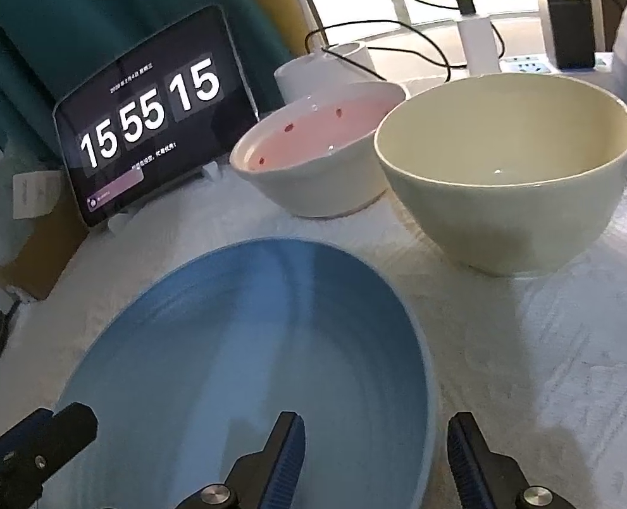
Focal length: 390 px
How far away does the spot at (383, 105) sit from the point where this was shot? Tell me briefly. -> Close to 0.258 metres.
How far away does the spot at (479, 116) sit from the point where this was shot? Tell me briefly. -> Close to 0.190 metres.
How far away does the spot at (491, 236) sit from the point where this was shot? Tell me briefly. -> Close to 0.134 metres.
